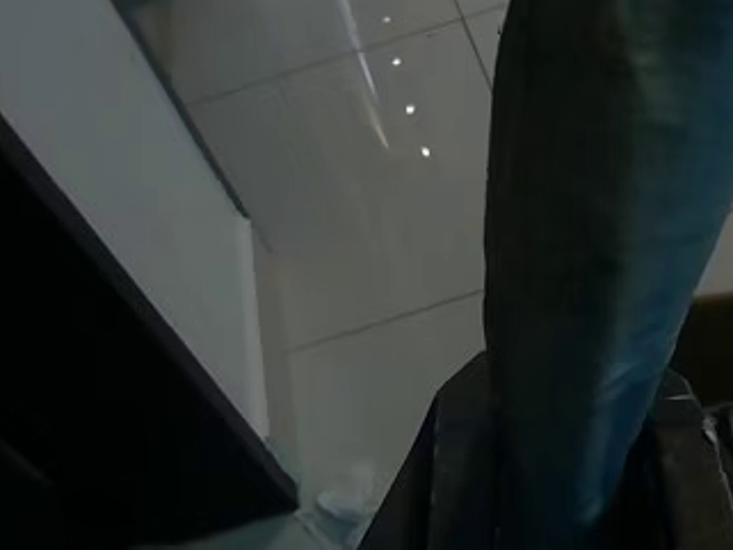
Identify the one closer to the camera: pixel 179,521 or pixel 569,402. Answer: pixel 569,402
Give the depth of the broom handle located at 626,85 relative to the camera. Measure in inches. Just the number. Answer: 2.1
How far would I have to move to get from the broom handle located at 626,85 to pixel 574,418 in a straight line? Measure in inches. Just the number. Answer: 1.0
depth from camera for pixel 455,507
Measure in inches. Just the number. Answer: 2.8
